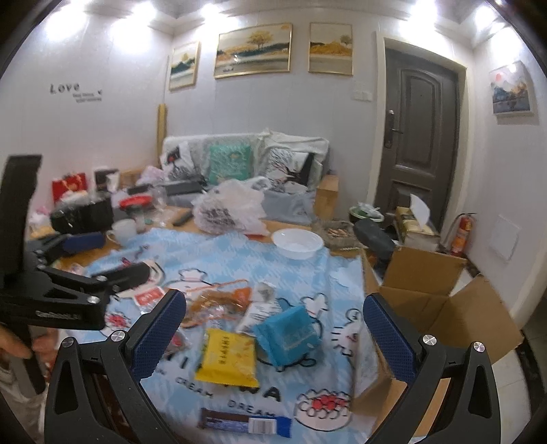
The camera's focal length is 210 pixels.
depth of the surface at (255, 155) 1753 mm
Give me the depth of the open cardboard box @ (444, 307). 238 mm
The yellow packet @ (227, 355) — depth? 249 mm
